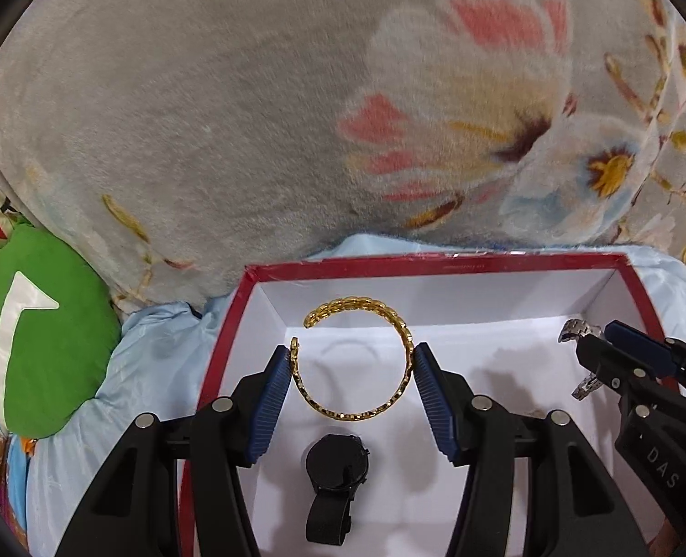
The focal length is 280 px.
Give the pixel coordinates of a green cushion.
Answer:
[44,336]

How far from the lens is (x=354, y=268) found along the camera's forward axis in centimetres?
19.9

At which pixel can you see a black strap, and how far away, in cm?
[333, 486], 15.6 cm

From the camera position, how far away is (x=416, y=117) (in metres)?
0.16

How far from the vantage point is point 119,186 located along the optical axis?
7.07 inches

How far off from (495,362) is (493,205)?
0.460ft

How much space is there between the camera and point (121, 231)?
222 mm

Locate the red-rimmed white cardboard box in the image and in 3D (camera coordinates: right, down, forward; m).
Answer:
(441, 259), at (0.067, -0.013, 0.182)

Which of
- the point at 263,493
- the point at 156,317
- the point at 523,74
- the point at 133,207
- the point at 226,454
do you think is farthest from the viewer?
the point at 156,317

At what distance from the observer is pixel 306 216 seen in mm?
238

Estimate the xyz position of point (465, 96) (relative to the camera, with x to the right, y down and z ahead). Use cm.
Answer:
(7.9, -11.8, 14.1)

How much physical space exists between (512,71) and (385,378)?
0.25 m

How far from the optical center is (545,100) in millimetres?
131

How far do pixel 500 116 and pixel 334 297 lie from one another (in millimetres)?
189

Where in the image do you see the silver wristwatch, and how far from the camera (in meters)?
[578,331], 0.114 meters

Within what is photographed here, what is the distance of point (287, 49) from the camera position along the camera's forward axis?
0.12 metres

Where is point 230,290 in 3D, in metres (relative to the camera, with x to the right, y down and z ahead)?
(-0.128, 0.014, 0.301)

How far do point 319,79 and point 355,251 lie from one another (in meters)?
0.13

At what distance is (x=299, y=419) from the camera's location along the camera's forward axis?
0.21 m

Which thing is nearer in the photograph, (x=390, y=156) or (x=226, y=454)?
(x=226, y=454)

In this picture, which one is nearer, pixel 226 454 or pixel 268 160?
pixel 226 454

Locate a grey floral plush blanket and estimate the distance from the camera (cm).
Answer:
(212, 139), 16.7 cm

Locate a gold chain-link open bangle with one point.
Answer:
[357, 368]
